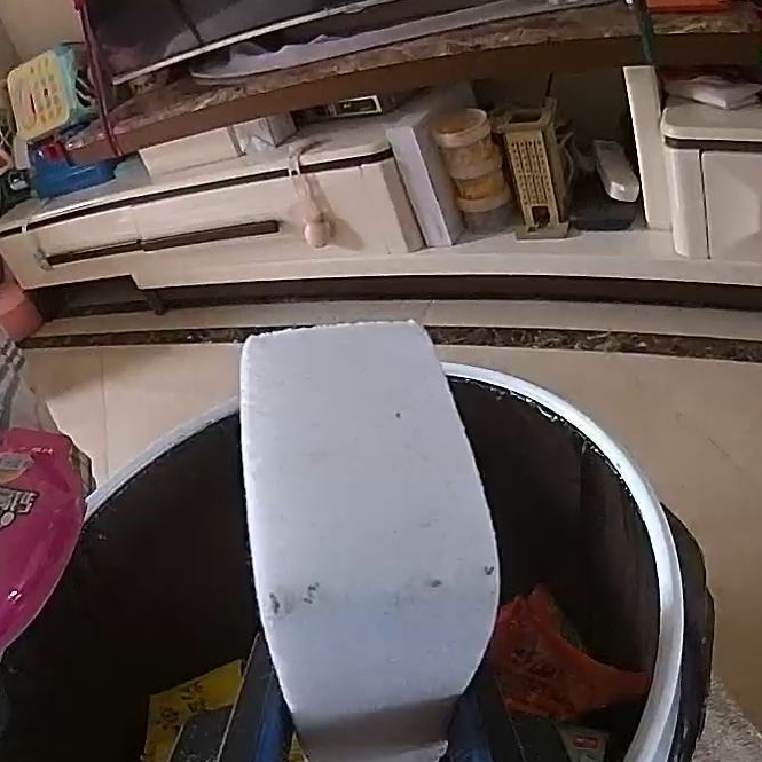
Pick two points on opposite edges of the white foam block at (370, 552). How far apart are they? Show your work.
Actual size ≈ 3.1 cm
Edge pixels: (253, 572), (493, 532)
Size in pixels = √((493 - 253)² + (572 - 532)²) = 243 px
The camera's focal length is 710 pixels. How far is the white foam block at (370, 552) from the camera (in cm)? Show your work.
Distance from the camera = focal length × actual size / size in pixels = 710 × 3.1 / 243 = 9.1 cm
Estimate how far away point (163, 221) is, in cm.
122.4
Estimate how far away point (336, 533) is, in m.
0.090
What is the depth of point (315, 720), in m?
0.102
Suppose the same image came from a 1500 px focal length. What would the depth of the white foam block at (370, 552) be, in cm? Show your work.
Distance from the camera = focal length × actual size / size in pixels = 1500 × 3.1 / 243 = 19.1 cm
